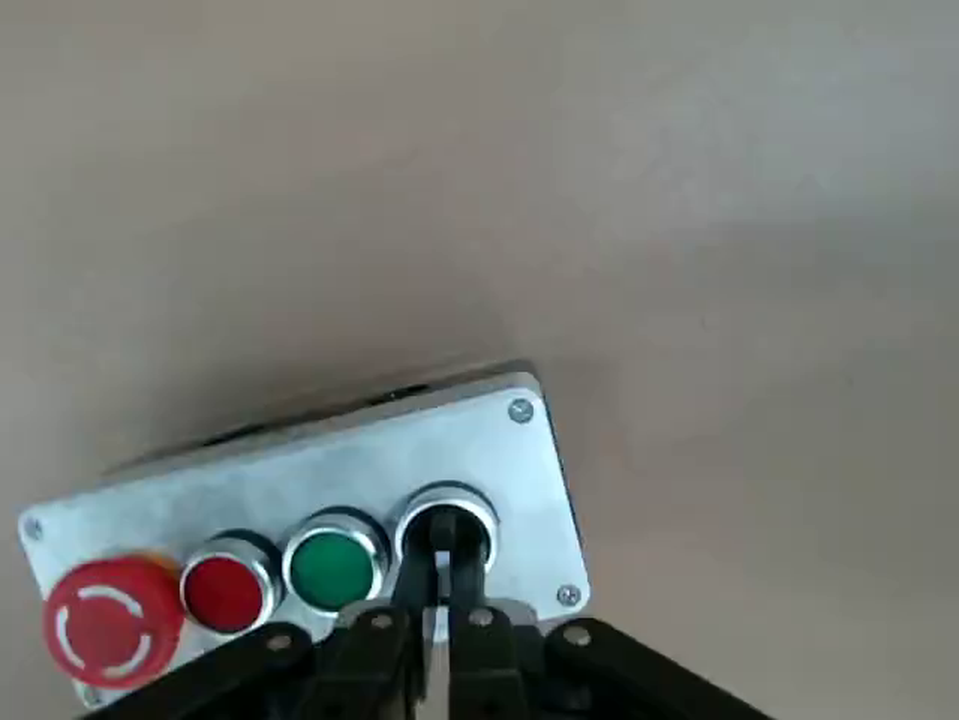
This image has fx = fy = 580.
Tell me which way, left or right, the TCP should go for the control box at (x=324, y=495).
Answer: Left, as far as I can tell.
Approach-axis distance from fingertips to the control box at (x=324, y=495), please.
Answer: It's 1.2 cm.
